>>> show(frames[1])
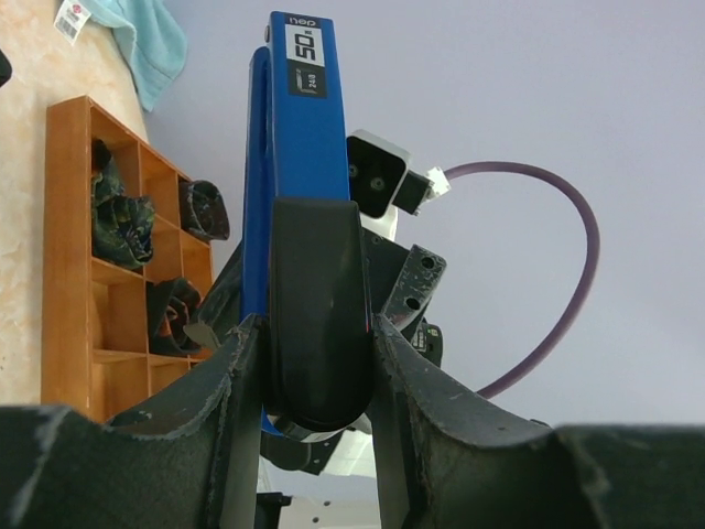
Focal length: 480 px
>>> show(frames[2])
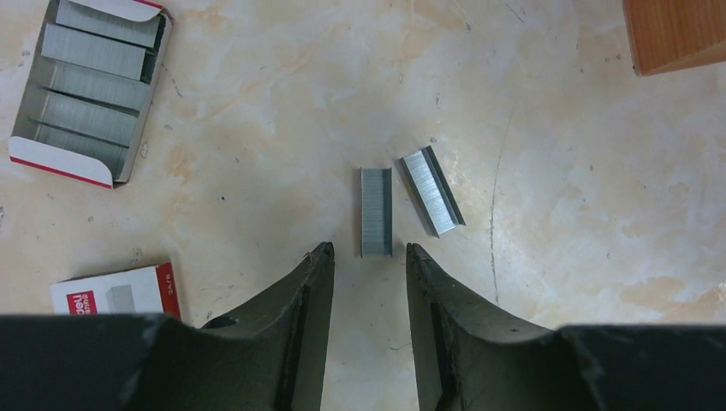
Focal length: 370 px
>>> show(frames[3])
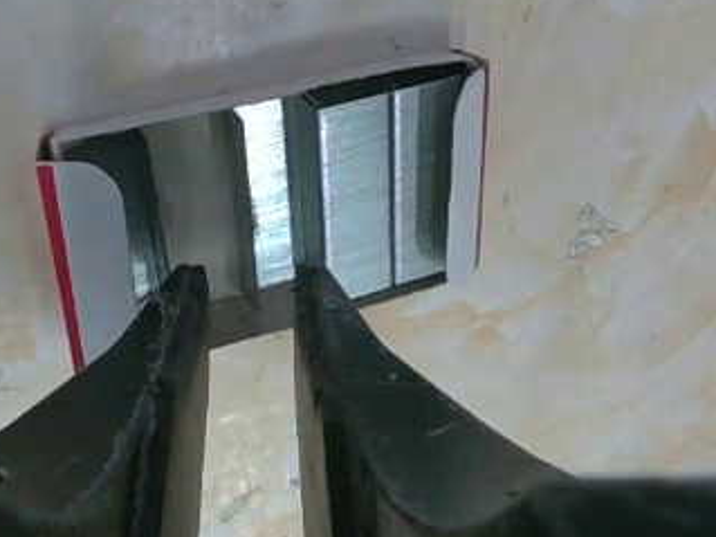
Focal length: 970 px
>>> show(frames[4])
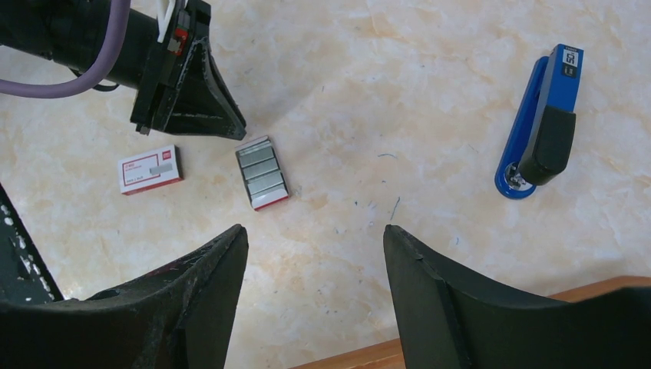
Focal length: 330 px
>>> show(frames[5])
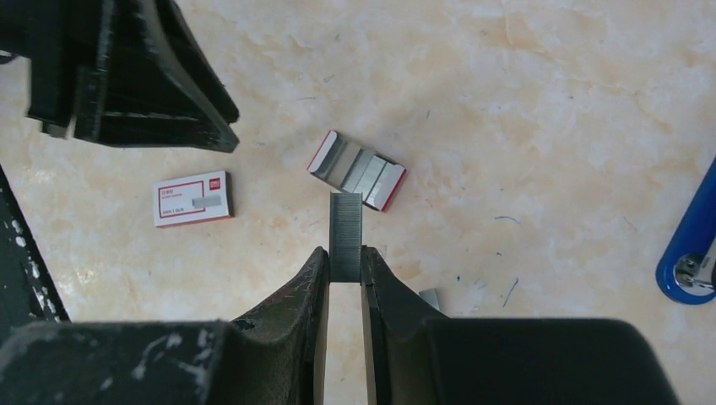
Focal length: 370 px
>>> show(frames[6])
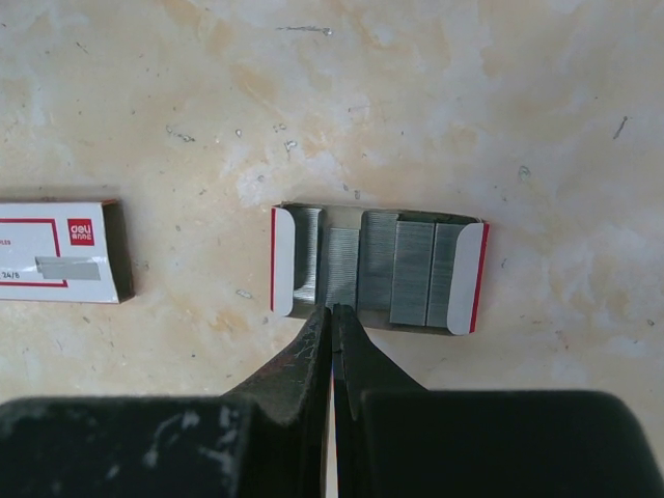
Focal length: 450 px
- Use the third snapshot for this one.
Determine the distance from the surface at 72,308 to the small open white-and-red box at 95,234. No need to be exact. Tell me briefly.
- About 13 mm.
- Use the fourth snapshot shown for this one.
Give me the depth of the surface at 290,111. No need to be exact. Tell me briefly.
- Its depth is about 366 mm.
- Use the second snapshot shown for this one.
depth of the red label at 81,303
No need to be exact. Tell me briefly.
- Approximately 136 mm.
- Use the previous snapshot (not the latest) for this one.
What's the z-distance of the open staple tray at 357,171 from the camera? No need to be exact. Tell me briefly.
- It's roughly 296 mm from the lens.
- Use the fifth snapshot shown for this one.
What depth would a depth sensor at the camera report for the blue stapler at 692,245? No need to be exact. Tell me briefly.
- 249 mm, roughly.
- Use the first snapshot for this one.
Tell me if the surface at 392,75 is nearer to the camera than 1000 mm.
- yes
